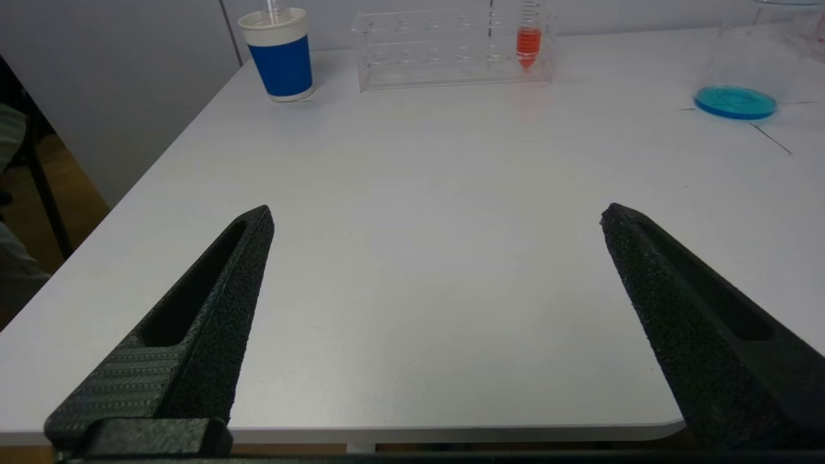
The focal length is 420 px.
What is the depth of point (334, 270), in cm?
29.0
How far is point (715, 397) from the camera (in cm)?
7.5
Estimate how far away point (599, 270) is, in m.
0.27
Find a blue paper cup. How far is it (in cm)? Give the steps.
Location: (276, 37)
Edges: (253, 58), (308, 52)
Span in the image = √((308 − 253)² + (58 − 52)²) = 55 px
Actual span ≈ 6.5 cm
Distance from the camera = focal length × actual span ÷ span in the image = 420 × 6.5 ÷ 55 = 49.6 cm
